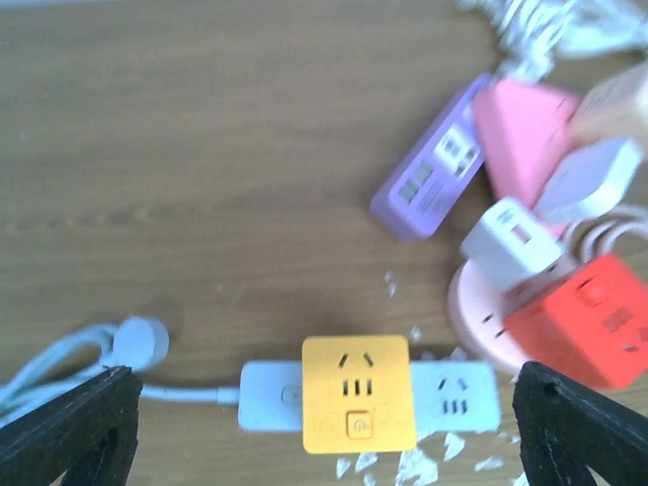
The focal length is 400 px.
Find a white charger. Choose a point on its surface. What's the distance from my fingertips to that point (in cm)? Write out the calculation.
Where the fingertips would meet: pixel (325, 389), depth ≈ 9.5 cm
White charger: pixel (509, 245), depth ≈ 24.8 cm
Ahead = object depth - fingertip depth = 24.8 - 9.5 = 15.3 cm
Right of the fingertips ≈ 11.7 cm
Down from the fingertips ≈ -3.5 cm
Distance = √(ahead² + right² + down²) = √(15.3² + 11.7² + (-3.5)²) = 19.6 cm
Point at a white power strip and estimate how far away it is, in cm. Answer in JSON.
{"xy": [456, 392], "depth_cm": 26.4}
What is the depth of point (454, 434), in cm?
27.9
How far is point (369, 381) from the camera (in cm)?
21.1
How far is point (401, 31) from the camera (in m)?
0.43
